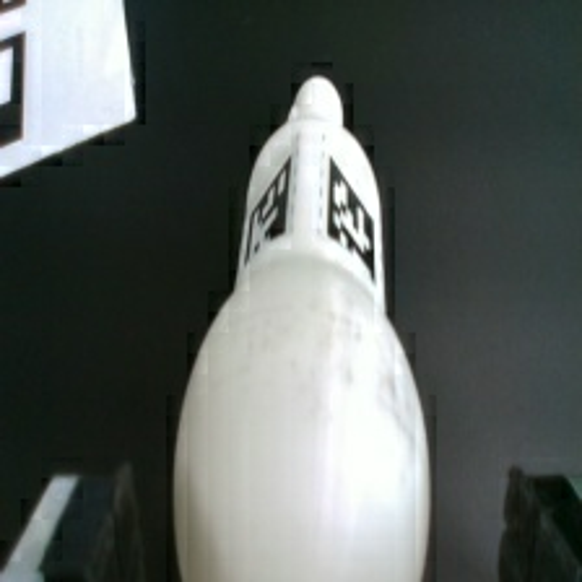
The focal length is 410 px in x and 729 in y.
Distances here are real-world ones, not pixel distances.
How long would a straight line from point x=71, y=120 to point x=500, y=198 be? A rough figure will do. ~7 inches
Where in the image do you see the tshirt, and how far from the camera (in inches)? I can't see the tshirt here.
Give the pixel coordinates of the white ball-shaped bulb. x=300, y=404
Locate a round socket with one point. I'd need a view that shows the round socket, and this one doesn't.
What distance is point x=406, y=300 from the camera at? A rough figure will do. Somewhere near 6 inches.
